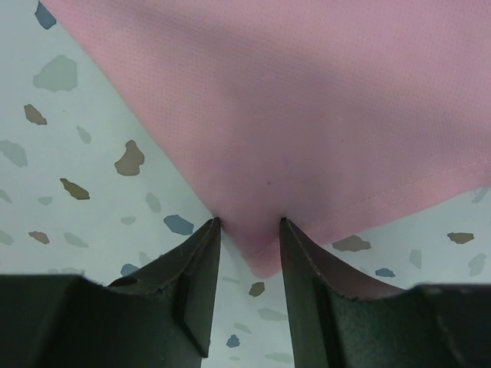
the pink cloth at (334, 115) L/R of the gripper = Right
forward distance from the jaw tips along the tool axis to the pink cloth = 1.7 centimetres
